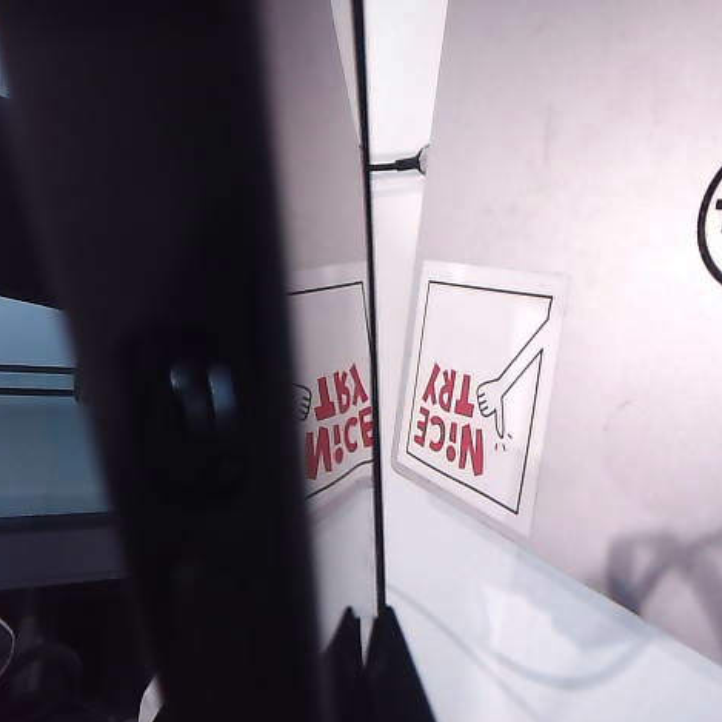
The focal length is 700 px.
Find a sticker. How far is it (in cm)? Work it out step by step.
Pixel: (487, 324)
Edges: (460, 499), (494, 270)
Span in the image = sqrt((494 - 460)^2 + (499 - 270)^2) = 232 px
Physical span: about 8.9 cm
Distance = focal length * physical span / span in the image = 700 * 8.9 / 232 = 26.9 cm
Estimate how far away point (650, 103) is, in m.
0.20
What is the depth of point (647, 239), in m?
0.20
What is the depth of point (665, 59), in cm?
20.0
